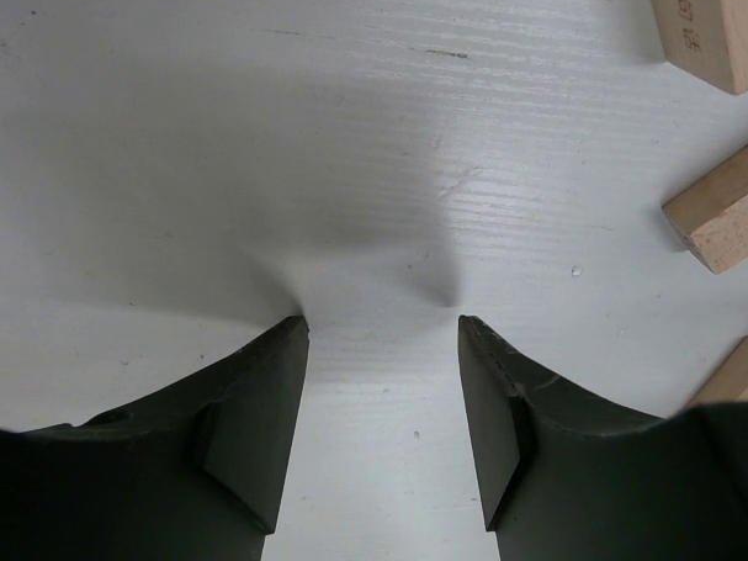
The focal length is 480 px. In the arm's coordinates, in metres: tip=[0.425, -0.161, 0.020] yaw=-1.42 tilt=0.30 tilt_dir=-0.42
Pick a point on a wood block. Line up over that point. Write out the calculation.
Wood block: at (730, 215)
Where the gripper would land: (377, 316)
Error right in the picture ≈ 0.097 m
Error up in the picture ≈ 0.037 m
Picture right, in the arm's axes = (cos(yaw), sin(yaw)) = (cos(-1.42), sin(-1.42)) = (0.150, -0.989)
Picture up, in the arm's axes = (-sin(yaw), cos(yaw)) = (0.989, 0.150)
Move = error right * picture right + error up * picture up = 0.097 * (0.150, -0.989) + 0.037 * (0.989, 0.150) = (0.051, -0.090) m
Target = tip + move = (0.425, -0.161) + (0.051, -0.090) = (0.476, -0.251) m
Length of the move = sqrt(0.051^2 + (-0.090)^2) = 0.103 m
Lined up before moving (within 0.02 m)? 0.103 >= 0.02, so no
